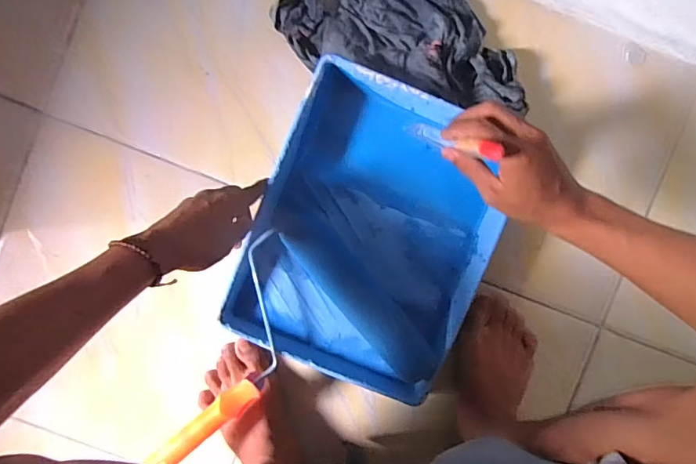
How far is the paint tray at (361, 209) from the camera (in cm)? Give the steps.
Endpoints: (432, 96), (317, 370)
Physical size ≈ 35.8 cm
Size in the image = √((432 − 317)² + (370 − 96)²) = 297 px
Focal length ≈ 450 px
Distance = focal length × physical size / size in the image = 450 × 35.8 / 297 = 54.2 cm
